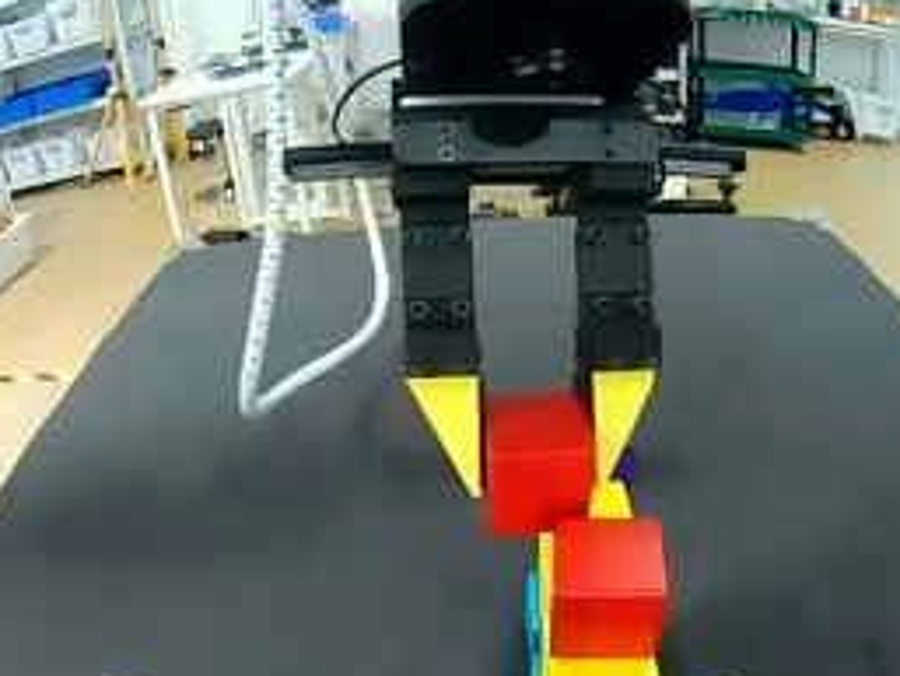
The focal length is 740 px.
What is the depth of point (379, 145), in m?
0.197
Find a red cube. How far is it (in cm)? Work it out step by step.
Position in the image: (607, 565)
Opposite edges: (609, 520), (609, 656)
Span in pixels = 656 − 520 = 136 px
Actual span ≈ 3.8 cm
Depth = focal length × actual span / span in pixels = 740 × 3.8 / 136 = 20.7 cm
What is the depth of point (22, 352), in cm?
231.7
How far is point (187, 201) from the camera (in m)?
3.380
